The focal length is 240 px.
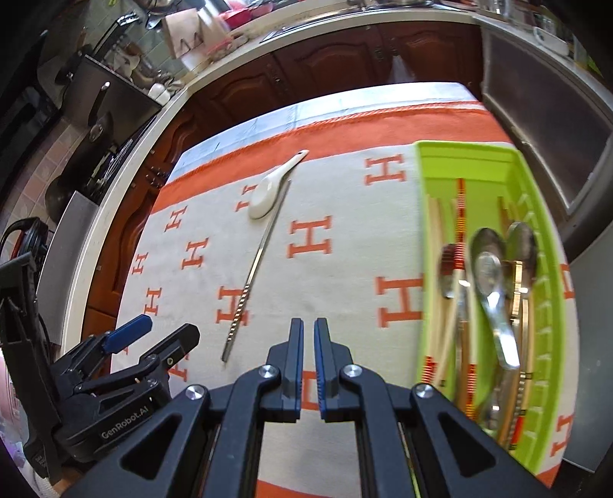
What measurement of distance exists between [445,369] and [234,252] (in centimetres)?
25.1

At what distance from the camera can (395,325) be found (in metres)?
0.176

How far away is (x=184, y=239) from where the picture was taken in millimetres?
327

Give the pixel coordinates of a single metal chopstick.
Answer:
(253, 270)

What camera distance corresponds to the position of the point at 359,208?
0.765 feet

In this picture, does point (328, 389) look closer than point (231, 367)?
Yes

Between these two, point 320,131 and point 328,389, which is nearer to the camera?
point 328,389

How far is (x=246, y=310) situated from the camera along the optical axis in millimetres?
234

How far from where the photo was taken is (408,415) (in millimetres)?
62

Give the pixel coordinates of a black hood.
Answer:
[107,107]

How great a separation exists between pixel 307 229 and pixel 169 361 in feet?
0.597

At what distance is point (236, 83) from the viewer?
0.637 m

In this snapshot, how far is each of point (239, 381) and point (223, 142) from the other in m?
0.487

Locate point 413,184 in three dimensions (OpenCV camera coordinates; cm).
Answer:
(11.3, -8.4, 22.0)

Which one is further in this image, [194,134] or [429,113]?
[194,134]

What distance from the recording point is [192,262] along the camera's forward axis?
298 millimetres

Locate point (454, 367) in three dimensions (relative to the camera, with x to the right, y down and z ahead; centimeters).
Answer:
(11.3, 7.9, 14.2)

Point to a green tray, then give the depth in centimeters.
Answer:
(475, 157), 17.0 centimeters

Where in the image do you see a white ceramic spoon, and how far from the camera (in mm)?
[270,192], 270 mm

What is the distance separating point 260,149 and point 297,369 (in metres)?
0.355

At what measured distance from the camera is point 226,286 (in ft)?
0.846
